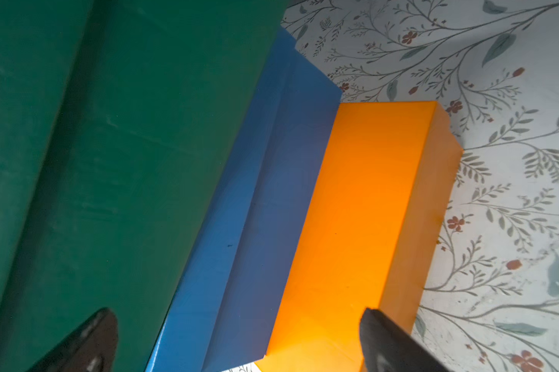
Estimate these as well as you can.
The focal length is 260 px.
find the forward offset of the orange box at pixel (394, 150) from the fingertips along the gripper's axis
Report lengths in millimeters. Just the number. Answer: 122
Alignment to the orange box, two components please: lateral and vertical. Report lengths in millimeters. Just the number. Use signs: + is left and up. Answer: (-115, 18)
